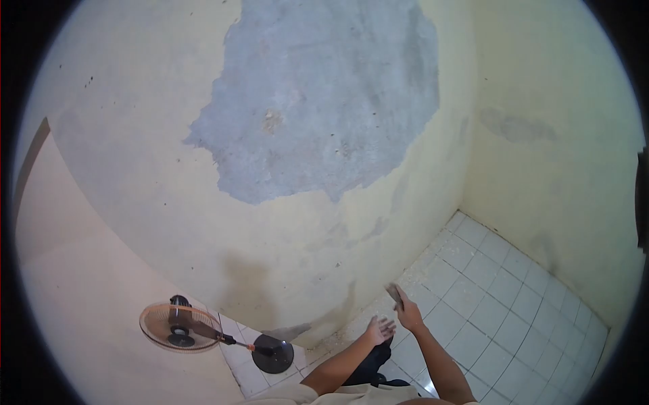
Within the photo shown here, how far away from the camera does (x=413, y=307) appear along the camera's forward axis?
1.860 ft

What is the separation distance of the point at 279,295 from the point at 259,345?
1.071 metres

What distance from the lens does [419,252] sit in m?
1.641

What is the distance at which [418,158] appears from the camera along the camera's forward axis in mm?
947

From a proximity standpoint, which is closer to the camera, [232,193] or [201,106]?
[201,106]

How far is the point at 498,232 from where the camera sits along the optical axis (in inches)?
56.98

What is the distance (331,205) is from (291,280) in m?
0.334

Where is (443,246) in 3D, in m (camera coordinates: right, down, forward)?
(1.005, 0.410, 1.660)

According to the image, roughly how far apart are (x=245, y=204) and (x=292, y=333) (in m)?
0.836

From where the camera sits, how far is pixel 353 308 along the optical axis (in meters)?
1.301

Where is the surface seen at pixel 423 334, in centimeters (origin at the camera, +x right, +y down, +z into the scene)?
(26.5, 38.9, 47.0)

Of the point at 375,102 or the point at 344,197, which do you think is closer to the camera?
the point at 375,102

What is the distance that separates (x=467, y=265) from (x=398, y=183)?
3.857ft

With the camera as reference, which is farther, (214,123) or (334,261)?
(334,261)

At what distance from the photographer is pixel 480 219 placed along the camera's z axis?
163.0 cm

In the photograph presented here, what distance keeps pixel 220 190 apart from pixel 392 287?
2.026ft

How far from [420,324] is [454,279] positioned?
119.2cm

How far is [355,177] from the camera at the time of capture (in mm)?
716

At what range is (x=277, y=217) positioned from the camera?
1.929 ft

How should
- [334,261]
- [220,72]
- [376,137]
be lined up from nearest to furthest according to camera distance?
1. [220,72]
2. [376,137]
3. [334,261]

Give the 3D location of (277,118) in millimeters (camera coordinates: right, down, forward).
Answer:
(-131, -195, 459)

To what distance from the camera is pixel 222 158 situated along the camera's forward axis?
0.418m

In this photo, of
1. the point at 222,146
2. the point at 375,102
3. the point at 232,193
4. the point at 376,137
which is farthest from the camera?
the point at 376,137
